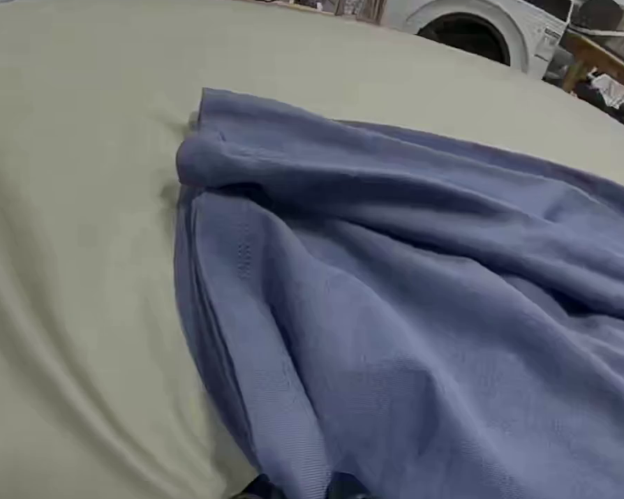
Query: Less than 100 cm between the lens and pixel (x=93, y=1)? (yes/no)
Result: Yes
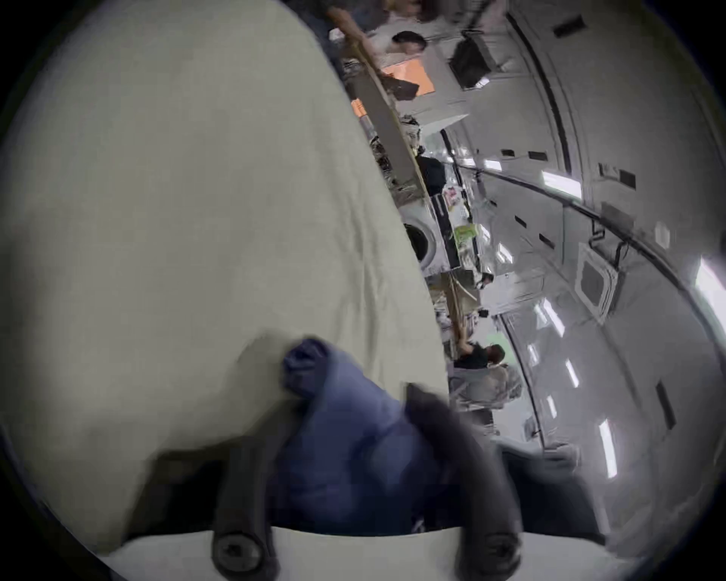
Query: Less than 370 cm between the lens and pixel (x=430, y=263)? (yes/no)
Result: Yes
